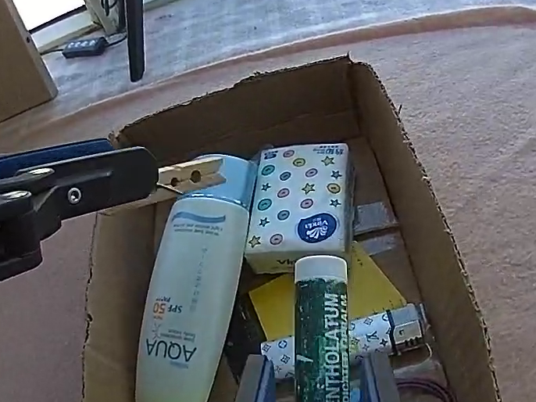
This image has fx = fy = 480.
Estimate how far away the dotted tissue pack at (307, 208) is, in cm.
26.4
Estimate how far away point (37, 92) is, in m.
0.450
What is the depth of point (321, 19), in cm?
42.5
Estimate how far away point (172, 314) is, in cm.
22.8
